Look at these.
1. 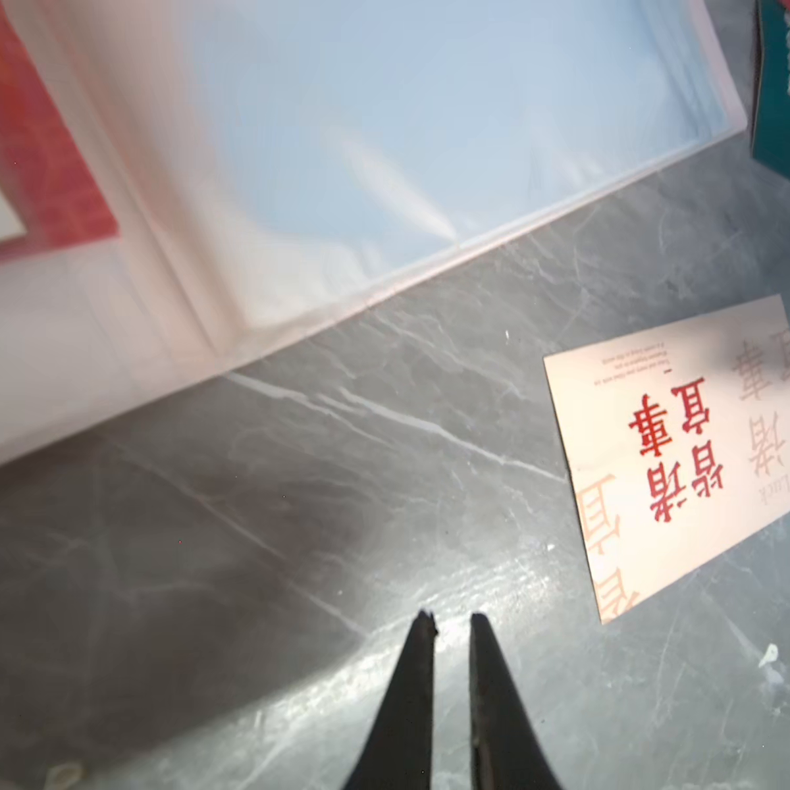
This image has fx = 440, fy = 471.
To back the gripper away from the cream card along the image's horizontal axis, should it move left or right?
left
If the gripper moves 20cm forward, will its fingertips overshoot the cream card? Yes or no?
Yes
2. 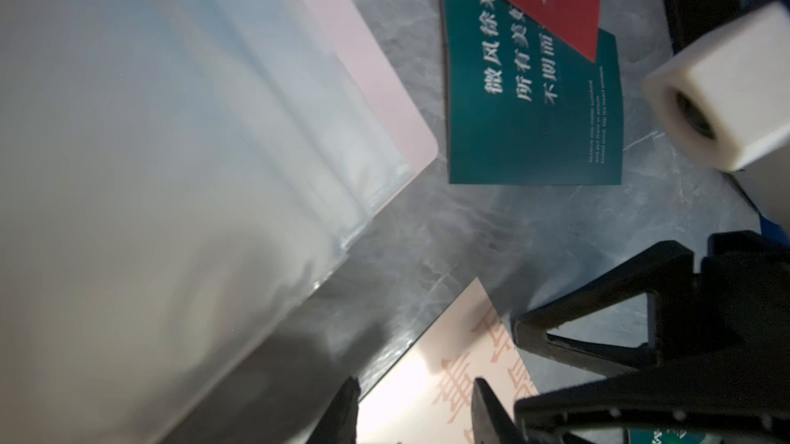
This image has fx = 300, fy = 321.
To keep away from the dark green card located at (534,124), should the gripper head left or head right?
left
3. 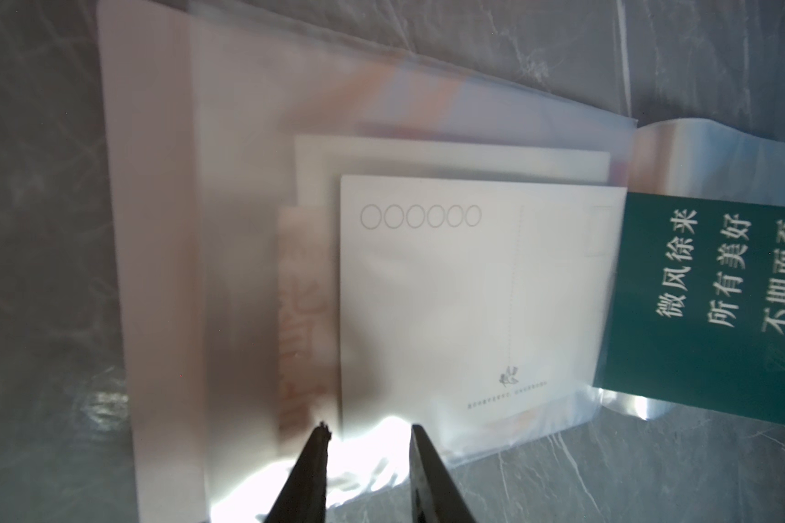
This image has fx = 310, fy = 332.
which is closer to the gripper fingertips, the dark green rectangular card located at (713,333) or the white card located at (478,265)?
white card
